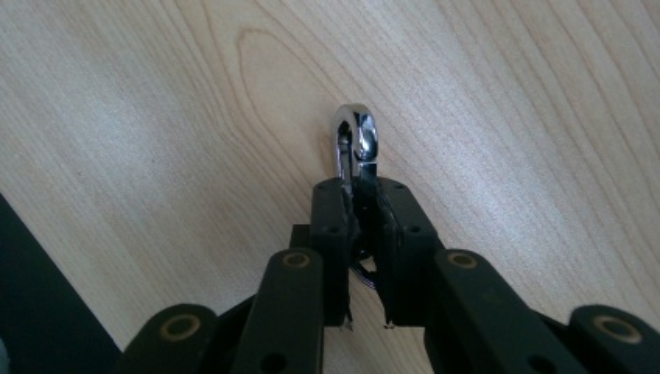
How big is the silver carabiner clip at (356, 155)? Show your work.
Physical size: about 2.1 cm
Edge pixels: (355, 104), (358, 188)
Size in the image = sqrt((358 - 355)^2 + (188 - 104)^2) = 84 px
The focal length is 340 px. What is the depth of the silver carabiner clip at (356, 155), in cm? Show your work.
Distance = focal length * physical size / size in the image = 340 * 2.1 / 84 = 8.5 cm
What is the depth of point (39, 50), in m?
0.110
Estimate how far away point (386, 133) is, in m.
0.113
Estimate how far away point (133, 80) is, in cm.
11.1
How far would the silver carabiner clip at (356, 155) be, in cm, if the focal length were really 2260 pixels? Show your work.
Distance = focal length * physical size / size in the image = 2260 * 2.1 / 84 = 56.5 cm
